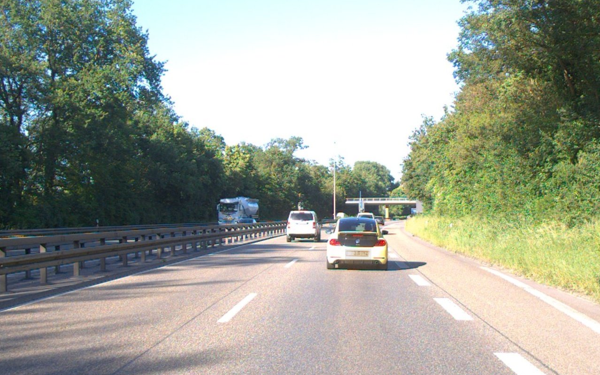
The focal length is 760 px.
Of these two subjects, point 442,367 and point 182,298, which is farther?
point 182,298

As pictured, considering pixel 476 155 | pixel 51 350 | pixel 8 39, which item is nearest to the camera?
pixel 51 350

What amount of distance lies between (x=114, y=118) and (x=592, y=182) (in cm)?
4894

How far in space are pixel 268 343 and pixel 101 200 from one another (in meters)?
62.8

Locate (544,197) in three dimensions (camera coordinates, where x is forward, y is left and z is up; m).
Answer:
(33.81, -11.13, -0.42)

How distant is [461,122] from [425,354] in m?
41.4

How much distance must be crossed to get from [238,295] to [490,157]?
31088 mm

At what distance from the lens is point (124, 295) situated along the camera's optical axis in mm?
14175

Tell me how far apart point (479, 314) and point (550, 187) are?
78.3ft

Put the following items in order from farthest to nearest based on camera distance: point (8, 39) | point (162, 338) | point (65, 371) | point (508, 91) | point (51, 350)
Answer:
1. point (8, 39)
2. point (508, 91)
3. point (162, 338)
4. point (51, 350)
5. point (65, 371)

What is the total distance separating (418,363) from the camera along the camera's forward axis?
7.79 meters

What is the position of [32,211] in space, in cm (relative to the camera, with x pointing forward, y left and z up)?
(5577, 1914, -166)

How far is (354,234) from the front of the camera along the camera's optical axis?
20.8 m

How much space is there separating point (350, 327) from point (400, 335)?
2.94ft

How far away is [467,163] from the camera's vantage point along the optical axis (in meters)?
49.2

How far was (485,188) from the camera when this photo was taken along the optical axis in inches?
1801

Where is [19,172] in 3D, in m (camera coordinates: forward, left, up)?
(52.71, 18.87, 0.93)

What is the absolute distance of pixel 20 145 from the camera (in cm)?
5178

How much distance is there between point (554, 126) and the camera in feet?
108

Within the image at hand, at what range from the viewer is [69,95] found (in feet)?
209

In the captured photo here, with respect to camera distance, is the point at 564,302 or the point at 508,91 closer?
the point at 564,302

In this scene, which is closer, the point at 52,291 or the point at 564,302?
the point at 564,302

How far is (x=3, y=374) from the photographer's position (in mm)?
7272
